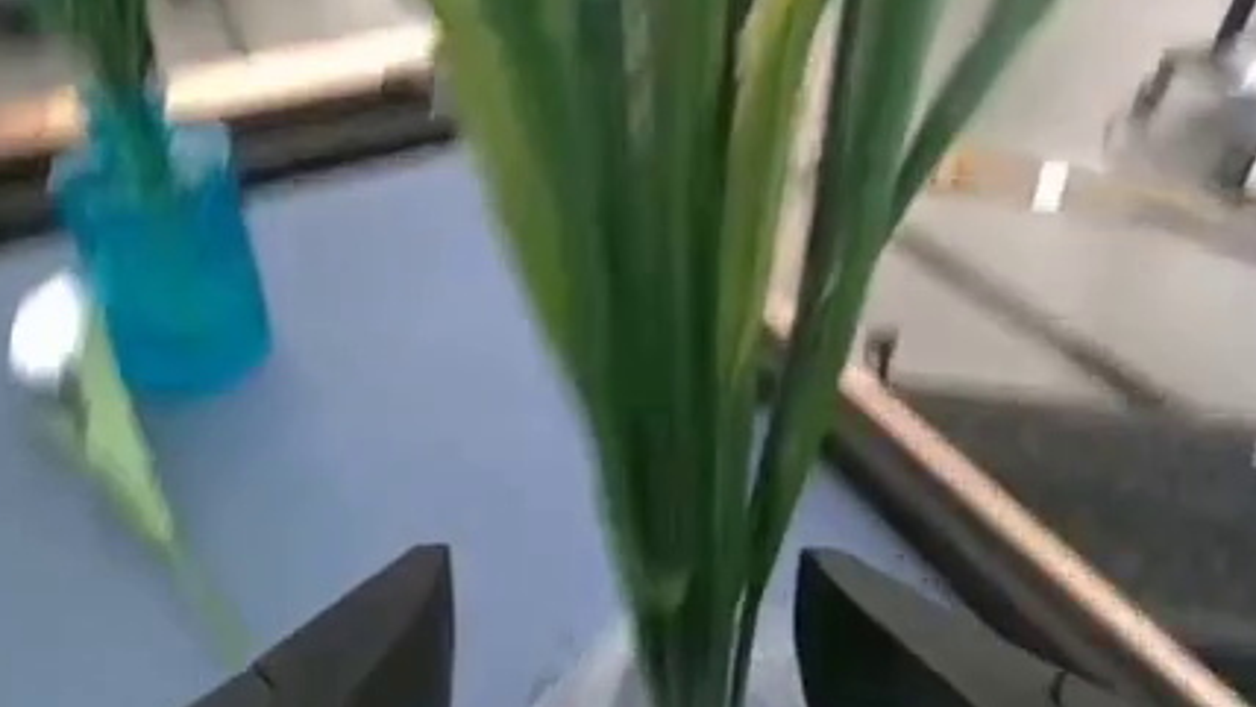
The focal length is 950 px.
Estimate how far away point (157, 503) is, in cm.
31.0
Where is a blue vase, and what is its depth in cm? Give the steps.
Location: (148, 192)
Edge pixels: (125, 94), (193, 395)
Size in pixels = √((193 − 125)² + (395 − 94)²) = 309 px
True size ≈ 11.1 cm
Distance from the camera = focal length × true size ÷ size in pixels = 950 × 11.1 ÷ 309 = 34.1 cm
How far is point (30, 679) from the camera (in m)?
0.271
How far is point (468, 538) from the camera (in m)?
0.310
